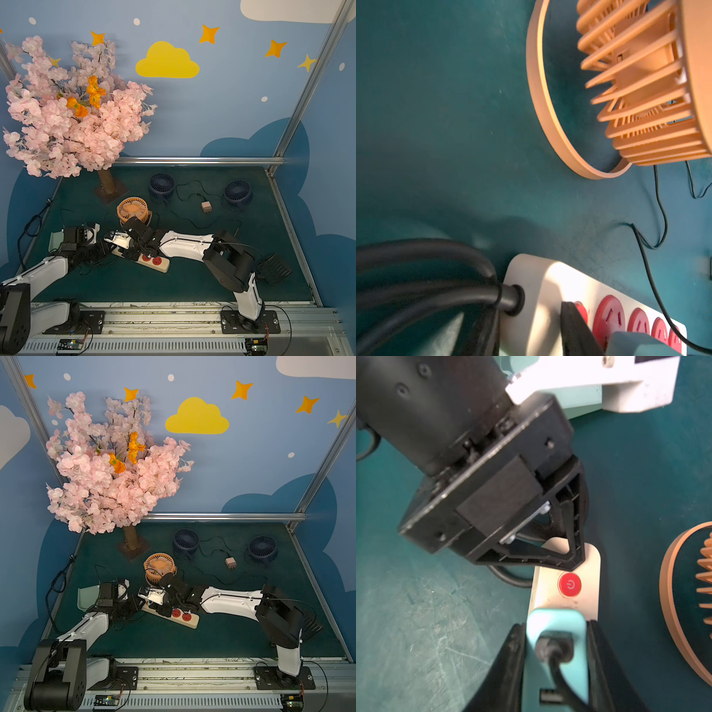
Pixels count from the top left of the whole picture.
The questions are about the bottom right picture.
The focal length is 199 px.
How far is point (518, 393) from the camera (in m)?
0.079
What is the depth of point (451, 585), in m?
0.170
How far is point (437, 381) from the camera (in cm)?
7.1
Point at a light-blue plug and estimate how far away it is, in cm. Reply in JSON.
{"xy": [576, 664], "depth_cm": 7.2}
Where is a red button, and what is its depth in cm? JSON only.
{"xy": [570, 584], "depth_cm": 14.4}
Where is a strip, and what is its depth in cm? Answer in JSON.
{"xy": [589, 590], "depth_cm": 14.4}
